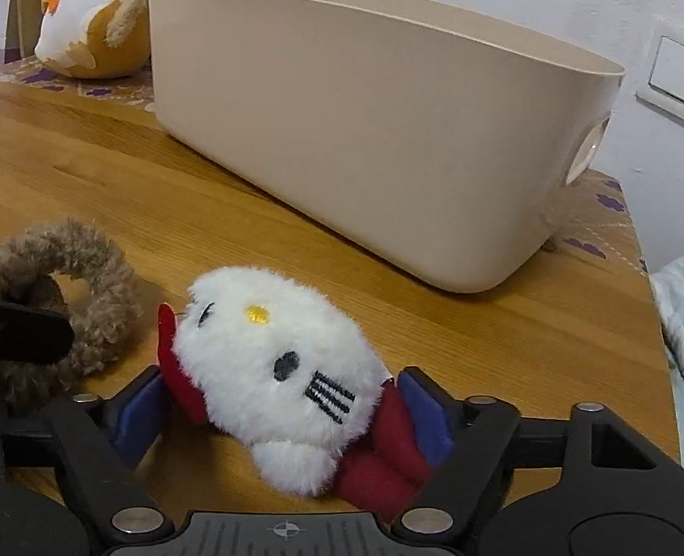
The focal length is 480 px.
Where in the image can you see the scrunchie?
(72, 277)

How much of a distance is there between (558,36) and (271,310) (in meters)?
0.444

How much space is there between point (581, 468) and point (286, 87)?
8.48 inches

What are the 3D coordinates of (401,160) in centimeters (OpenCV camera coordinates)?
(2.7, -5.2, 21.4)

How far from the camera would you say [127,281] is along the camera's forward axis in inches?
6.59

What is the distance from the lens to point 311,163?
0.248m

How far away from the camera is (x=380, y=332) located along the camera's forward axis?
215mm

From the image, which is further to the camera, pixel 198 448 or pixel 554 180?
pixel 554 180

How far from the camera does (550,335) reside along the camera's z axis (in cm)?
23.1

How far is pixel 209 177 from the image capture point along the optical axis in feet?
0.989

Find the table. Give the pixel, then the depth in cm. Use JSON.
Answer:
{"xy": [223, 211], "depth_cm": 27.1}

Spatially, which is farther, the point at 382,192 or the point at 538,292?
the point at 538,292

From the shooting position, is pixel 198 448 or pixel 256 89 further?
pixel 256 89

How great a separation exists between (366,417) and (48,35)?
47.9 centimetres

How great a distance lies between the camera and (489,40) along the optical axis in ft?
1.128

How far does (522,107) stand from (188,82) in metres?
0.208

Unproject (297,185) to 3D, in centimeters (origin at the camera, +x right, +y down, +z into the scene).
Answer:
(-2.4, -5.1, 26.3)

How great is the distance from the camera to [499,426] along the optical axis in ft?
0.278

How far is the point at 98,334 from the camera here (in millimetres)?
155
